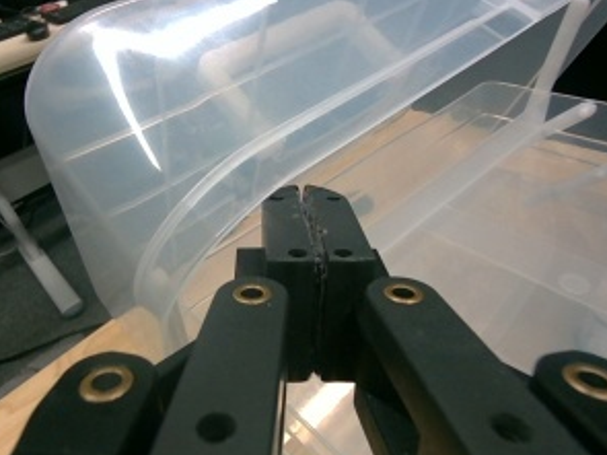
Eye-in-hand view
The range from the camera to the spot at pixel (64, 241) is 5.3 feet.
The range offset of the spot at pixel (38, 204) beyond the spot at pixel (40, 283) is 1.3 feet.
From the lens, the spot at pixel (36, 396) is about 1.2 feet away.
